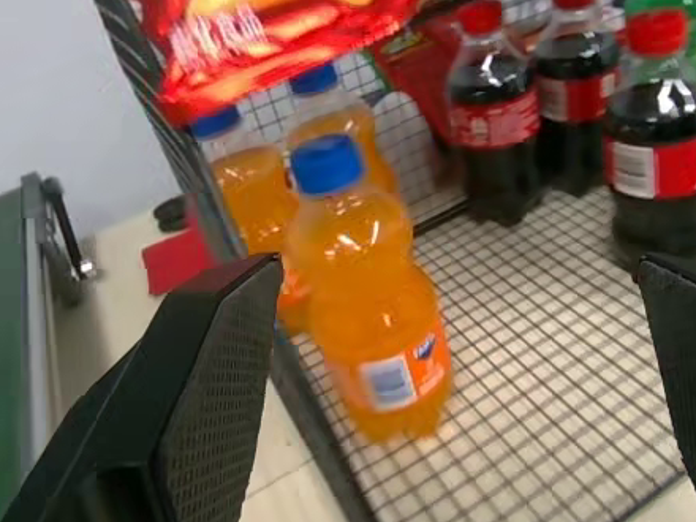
additional distance pixel x=616, y=310 beyond pixel x=361, y=347 ... 5.6 cm
additional distance pixel x=10, y=302 beyond pixel x=361, y=448 ... 8.7 cm
pixel x=461, y=518 distance from viewpoint ... 28.2 cm
depth at pixel x=628, y=65 ... 33.1 cm
